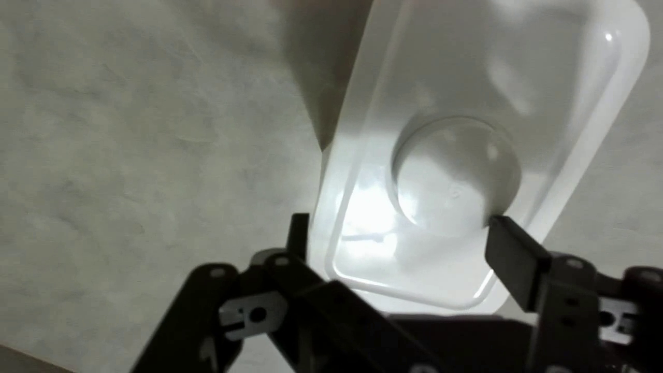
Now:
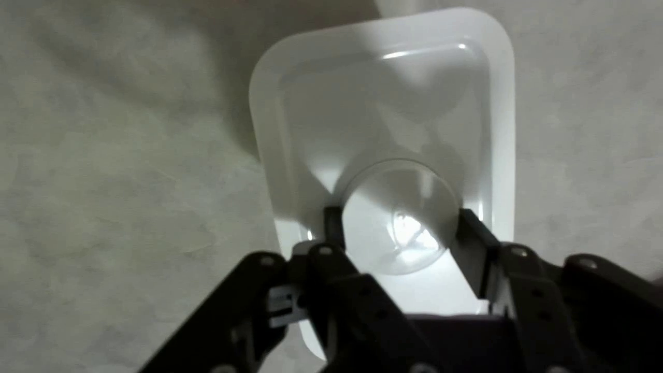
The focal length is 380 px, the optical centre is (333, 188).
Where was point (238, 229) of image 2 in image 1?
[242, 138]
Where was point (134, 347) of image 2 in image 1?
[88, 212]
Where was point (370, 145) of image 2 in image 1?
[459, 94]
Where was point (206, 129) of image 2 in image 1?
[256, 22]
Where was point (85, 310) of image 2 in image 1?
[51, 154]
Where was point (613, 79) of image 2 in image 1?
[648, 146]
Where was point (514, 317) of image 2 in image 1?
on the gripper
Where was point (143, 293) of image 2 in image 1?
[119, 162]
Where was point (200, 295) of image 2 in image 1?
[176, 187]
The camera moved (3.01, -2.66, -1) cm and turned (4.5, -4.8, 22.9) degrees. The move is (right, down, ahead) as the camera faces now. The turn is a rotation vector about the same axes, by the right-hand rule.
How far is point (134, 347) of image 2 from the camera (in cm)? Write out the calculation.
Match in image 1: (88, 212)
Lens distortion: small
Corrected for the turn = (88, 212) rotated by (-4.5, 4.8, -22.9) degrees = (159, 325)
Disparity in x = 159 - 134 = 25 px
Pixels from centre = 159 - 333 = -174 px
Depth = (focal length * move right - pixels from centre * move ahead) / disparity = (380 * 3.01 - (-174) * (-1)) / 25 = (1143.8 - 174) / 25 = 969.8 / 25 = 38.8 cm
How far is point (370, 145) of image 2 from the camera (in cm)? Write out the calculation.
Match in image 1: (459, 94)
Lens distortion: small
Corrected for the turn = (459, 94) rotated by (-4.5, 4.8, -22.9) degrees = (450, 74)
Disparity in x = 450 - 370 = 80 px
Pixels from centre = 450 - 333 = 117 px
Depth = (focal length * move right - pixels from centre * move ahead) / disparity = (380 * 3.01 - 117 * (-1)) / 80 = (1143.8 - (-117)) / 80 = 1260.8 / 80 = 15.8 cm
